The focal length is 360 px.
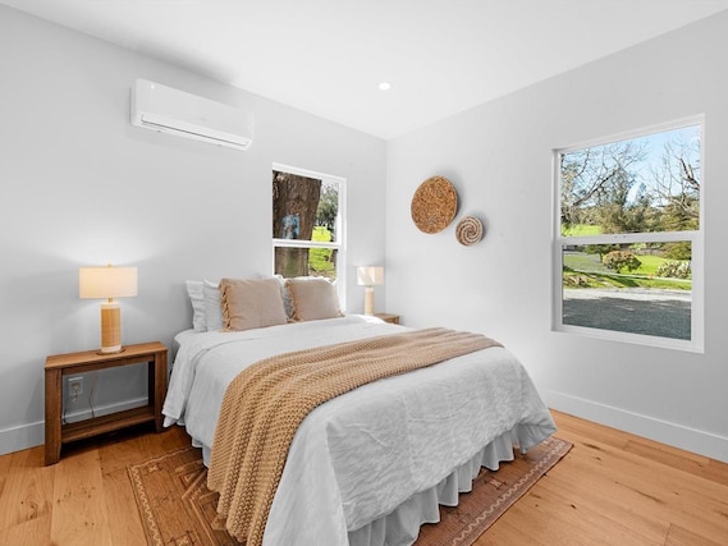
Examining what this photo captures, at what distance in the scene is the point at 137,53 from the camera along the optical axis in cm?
271

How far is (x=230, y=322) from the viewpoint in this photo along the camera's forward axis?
104 inches

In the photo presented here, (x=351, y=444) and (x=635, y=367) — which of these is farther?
(x=635, y=367)

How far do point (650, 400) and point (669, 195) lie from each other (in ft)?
4.69

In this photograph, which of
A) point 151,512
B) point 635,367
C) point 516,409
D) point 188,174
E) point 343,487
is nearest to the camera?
point 343,487

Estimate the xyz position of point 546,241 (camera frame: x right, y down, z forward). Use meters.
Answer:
(1.52, -0.26, 2.95)

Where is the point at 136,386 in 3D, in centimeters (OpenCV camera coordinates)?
(-167, 84, 273)

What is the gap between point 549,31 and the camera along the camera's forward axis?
7.75ft

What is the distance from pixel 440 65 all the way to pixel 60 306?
10.4 ft

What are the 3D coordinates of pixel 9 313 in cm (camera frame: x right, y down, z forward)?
(-216, 25, 229)

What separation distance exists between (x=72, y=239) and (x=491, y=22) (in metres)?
3.08

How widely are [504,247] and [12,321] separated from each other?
3593 mm

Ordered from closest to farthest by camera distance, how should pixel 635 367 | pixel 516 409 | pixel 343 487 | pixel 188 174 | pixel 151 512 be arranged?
pixel 343 487 → pixel 151 512 → pixel 516 409 → pixel 635 367 → pixel 188 174

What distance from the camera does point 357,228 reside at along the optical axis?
4.11 m

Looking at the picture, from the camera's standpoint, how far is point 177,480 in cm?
195

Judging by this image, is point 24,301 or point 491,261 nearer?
point 24,301

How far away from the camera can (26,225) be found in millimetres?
2330

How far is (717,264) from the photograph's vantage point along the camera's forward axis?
7.12 feet

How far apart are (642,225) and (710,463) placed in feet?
5.11

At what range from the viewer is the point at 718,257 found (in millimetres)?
2165

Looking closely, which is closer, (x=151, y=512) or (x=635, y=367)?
(x=151, y=512)

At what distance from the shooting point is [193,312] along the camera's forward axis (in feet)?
9.42

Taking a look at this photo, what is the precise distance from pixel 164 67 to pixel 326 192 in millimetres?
1730
